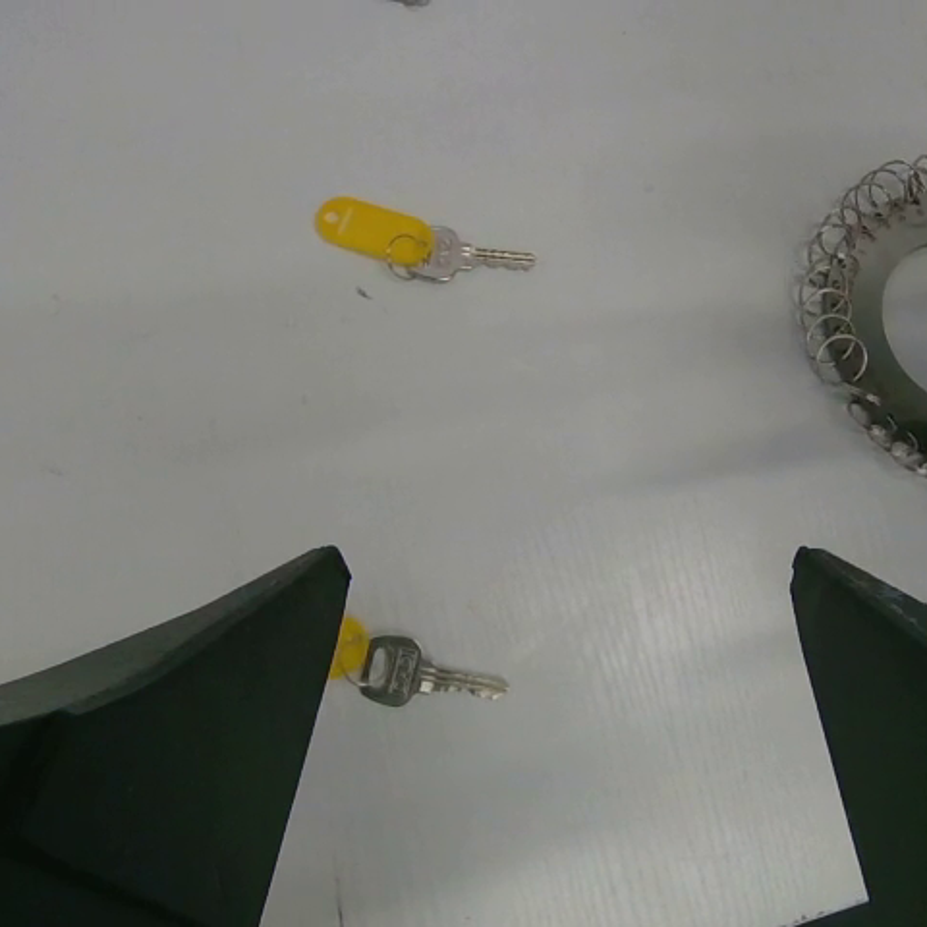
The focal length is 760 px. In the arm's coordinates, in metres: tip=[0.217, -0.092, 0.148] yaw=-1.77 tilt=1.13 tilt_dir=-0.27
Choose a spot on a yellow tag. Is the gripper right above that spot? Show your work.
Yellow tag: at (369, 230)
Where the gripper would land: (513, 610)
Error right in the picture ~ -0.061 m
Error up in the picture ~ 0.152 m
Picture right, in the arm's axes = (cos(yaw), sin(yaw)) = (cos(-1.77), sin(-1.77)) = (-0.198, -0.980)
Picture up, in the arm's axes = (-sin(yaw), cos(yaw)) = (0.980, -0.198)
Move = error right * picture right + error up * picture up = -0.061 * (-0.198, -0.980) + 0.152 * (0.980, -0.198) = (0.161, 0.030) m
Goal = tip + move = (0.217, -0.092) + (0.161, 0.030) = (0.378, -0.062) m
Length of the move = sqrt(0.161**2 + 0.030**2) = 0.164 m
Lined up (within 0.02 m)? 0.164 >= 0.02, so no
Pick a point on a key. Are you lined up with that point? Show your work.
Key: at (400, 674)
Where the gripper would land: (513, 610)
Error right in the picture ~ -0.040 m
Error up in the picture ~ -0.023 m
Picture right, in the arm's axes = (cos(yaw), sin(yaw)) = (cos(-1.77), sin(-1.77)) = (-0.198, -0.980)
Picture up, in the arm's axes = (-sin(yaw), cos(yaw)) = (0.980, -0.198)
Move = error right * picture right + error up * picture up = -0.040 * (-0.198, -0.980) + (-0.023) * (0.980, -0.198) = (-0.015, 0.044) m
Goal = tip + move = (0.217, -0.092) + (-0.015, 0.044) = (0.202, -0.048) m
Length of the move = sqrt((-0.015)**2 + 0.044**2) = 0.046 m
Lined up (within 0.02 m)? 0.046 >= 0.02, so no
